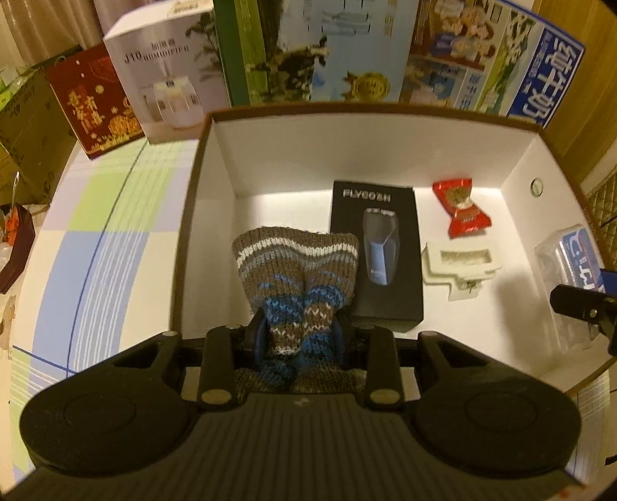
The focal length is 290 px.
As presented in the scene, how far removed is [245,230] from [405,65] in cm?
25.7

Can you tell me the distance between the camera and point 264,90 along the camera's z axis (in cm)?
28.8

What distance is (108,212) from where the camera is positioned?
0.970 feet

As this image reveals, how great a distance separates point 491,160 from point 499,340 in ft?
0.638

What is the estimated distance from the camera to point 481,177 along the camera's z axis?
29.3 centimetres

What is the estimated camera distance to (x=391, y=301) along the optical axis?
0.208 m

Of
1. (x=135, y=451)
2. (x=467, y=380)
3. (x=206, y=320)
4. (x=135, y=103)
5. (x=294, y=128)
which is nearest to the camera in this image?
(x=135, y=451)

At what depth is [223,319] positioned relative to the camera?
0.691 ft

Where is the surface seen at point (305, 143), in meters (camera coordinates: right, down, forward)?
(-0.001, -0.093, 0.242)

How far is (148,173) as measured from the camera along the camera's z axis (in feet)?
1.057

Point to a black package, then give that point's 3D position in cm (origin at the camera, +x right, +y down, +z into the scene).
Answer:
(380, 250), at (5.9, 0.1, 22.6)

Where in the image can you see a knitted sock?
[296,266]

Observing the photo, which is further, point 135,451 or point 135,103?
point 135,103

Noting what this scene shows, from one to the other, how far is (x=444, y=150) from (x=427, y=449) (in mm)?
279

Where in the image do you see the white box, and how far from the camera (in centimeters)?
[215, 185], 22.2 centimeters

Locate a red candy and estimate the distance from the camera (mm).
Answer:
(461, 210), 271 mm

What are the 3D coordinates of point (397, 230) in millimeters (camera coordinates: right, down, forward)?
(77, -16, 235)

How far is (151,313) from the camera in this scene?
244 millimetres

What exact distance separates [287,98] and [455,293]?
27.6cm

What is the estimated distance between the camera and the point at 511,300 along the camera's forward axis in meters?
0.248

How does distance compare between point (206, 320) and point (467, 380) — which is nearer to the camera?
point (467, 380)
